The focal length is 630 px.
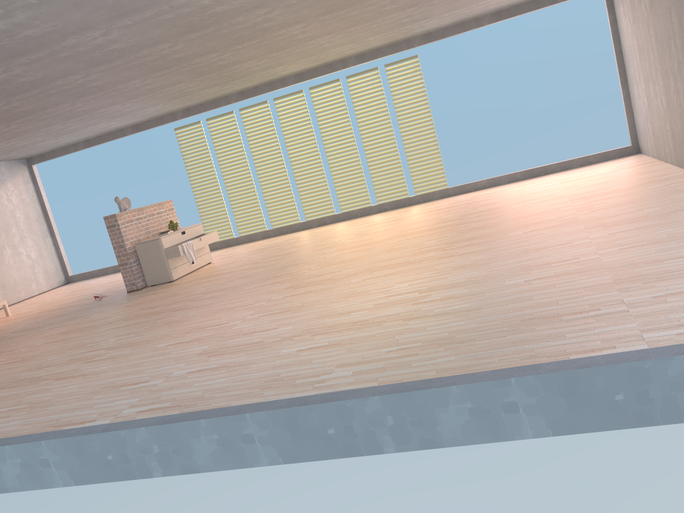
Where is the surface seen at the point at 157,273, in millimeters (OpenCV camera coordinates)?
(-2447, 226, 8325)

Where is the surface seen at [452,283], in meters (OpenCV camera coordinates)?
(0.76, 0.19, 4.33)

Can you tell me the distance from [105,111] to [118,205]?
148cm

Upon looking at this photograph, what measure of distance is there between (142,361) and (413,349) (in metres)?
2.18

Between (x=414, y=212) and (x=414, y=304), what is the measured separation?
16.8ft

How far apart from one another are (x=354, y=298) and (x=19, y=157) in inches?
359

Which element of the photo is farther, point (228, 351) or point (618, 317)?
point (228, 351)

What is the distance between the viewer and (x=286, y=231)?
10.7 metres

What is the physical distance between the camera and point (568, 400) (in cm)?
215

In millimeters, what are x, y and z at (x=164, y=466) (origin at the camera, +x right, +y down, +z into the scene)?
(-764, 900, 2686)

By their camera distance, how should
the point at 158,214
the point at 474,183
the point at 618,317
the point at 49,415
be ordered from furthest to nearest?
the point at 474,183, the point at 158,214, the point at 49,415, the point at 618,317

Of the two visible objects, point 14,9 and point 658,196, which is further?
point 658,196

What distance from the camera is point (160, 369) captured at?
13.4ft

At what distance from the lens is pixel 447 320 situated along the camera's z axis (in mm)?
3524

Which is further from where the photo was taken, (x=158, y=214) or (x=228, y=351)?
(x=158, y=214)

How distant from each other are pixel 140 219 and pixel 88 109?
1586 millimetres

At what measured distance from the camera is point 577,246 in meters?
4.44

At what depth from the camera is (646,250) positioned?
388 centimetres

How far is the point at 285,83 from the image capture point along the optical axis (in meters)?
10.1

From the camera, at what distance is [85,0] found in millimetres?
4244

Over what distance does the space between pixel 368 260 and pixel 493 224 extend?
132 centimetres

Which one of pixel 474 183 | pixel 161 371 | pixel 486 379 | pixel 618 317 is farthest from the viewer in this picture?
pixel 474 183

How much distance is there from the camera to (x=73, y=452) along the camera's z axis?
9.20ft
